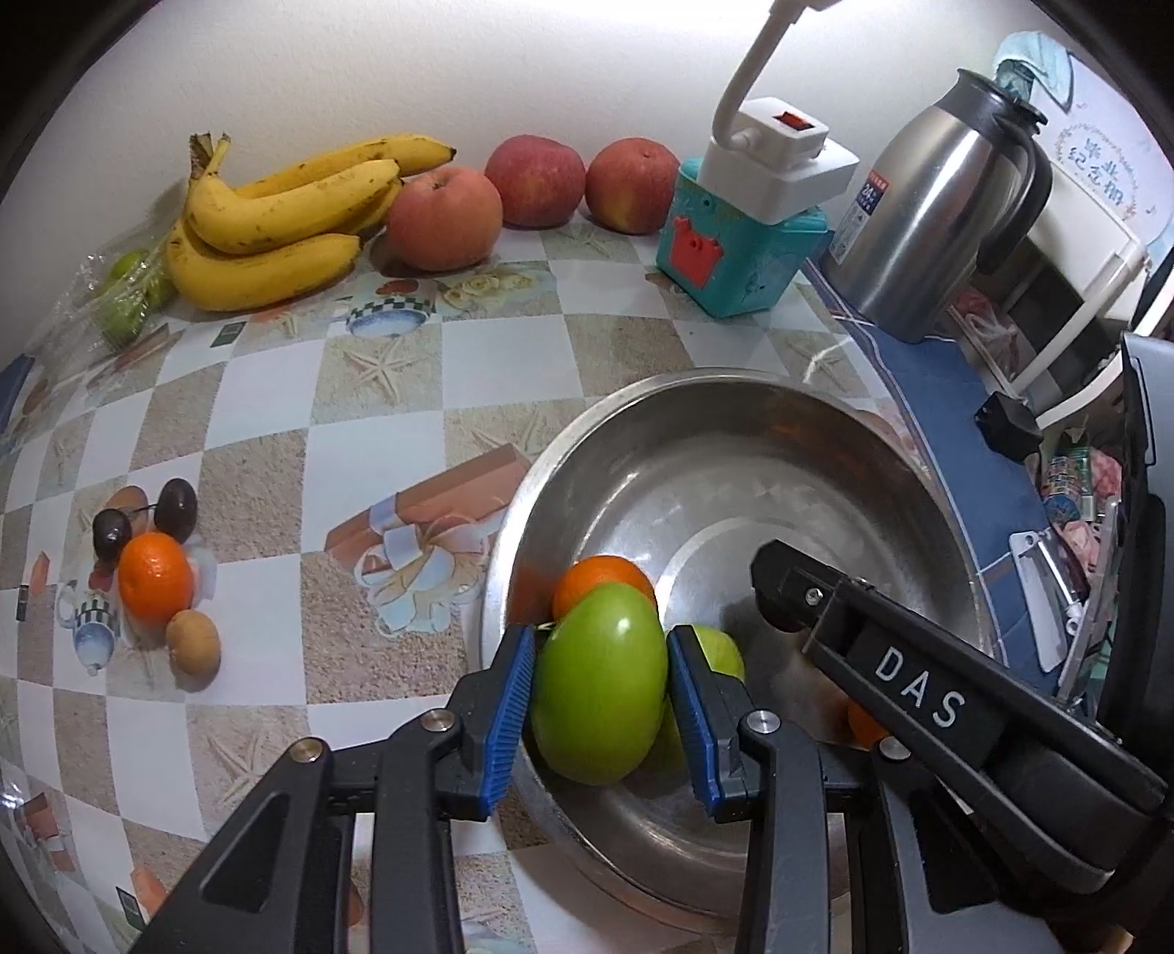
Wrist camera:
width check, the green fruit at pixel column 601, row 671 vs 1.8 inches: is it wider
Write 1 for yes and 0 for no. 0
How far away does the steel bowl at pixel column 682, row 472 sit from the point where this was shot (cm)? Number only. 19.8
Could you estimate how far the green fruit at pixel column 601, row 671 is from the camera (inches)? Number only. 3.9
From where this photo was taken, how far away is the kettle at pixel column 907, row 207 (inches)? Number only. 9.0
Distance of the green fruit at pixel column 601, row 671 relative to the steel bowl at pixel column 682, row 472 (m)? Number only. 0.118
